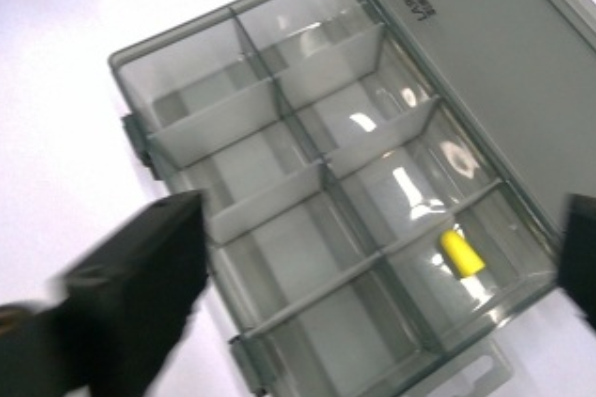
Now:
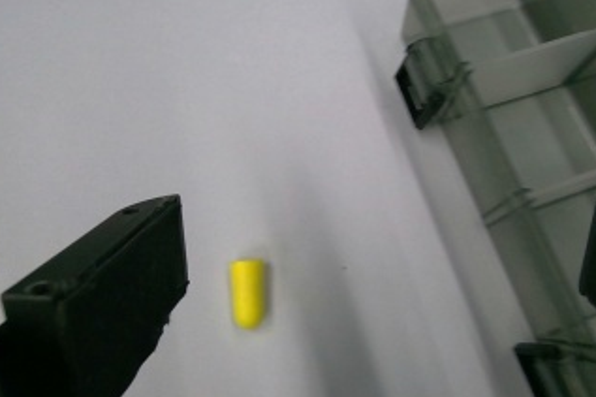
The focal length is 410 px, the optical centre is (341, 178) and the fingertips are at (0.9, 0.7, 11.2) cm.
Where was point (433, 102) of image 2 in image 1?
[149, 163]
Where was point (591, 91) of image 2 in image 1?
[291, 123]
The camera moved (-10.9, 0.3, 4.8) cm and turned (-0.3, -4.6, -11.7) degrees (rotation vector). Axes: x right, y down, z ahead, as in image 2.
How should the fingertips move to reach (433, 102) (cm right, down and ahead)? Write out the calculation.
In image 1: (149, 163)
Lens distortion: small
Without the rotation = (149, 163) rotated by (0.3, 4.6, 11.7) degrees = (194, 127)
Parallax in x = 194 − 433 = -239 px
Pixels from centre = 194 − 341 = -147 px
Depth = (focal length × move right − pixels from centre × move ahead) ÷ parallax = (410 × (-10.9) − (-147) × 4.8) ÷ (-239) = (-4469 − (-705.6)) ÷ (-239) = -3763.4 ÷ (-239) = 15.7 cm
Right of the camera = (x − centre x) × depth ÷ focal length = (433 − 341) × 15.7 ÷ 410 = 3.5 cm
Down from the camera = (y − centre y) × depth ÷ focal length = (102 − 178) × 15.7 ÷ 410 = -2.9 cm
Offset = (right, down, depth) − fingertips = (3.5, -2.9, 15.7) − (0.9, 0.7, 11.2) = (2.6, -3.6, 4.5) cm
Between the fingers? no
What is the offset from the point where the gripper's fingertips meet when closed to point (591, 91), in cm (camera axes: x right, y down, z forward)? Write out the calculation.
In image 1: (291, 123)
Lens distortion: small
Without the rotation = (291, 123) rotated by (0.3, 4.6, 11.7) degrees = (336, 116)
Parallax in x = 336 − 591 = -255 px
Pixels from centre = 336 − 341 = -5 px
Depth = (focal length × move right − pixels from centre × move ahead) ÷ parallax = (410 × (-10.9) − (-5) × 4.8) ÷ (-255) = (-4469 − (-24)) ÷ (-255) = -4445 ÷ (-255) = 17.4 cm
Right of the camera ≈ 10.7 cm
Down from the camera ≈ -3.8 cm
Offset = (right, down, depth) − fingertips = (10.7, -3.8, 17.4) − (0.9, 0.7, 11.2) = (9.8, -4.5, 6.2) cm
Between the fingers? no
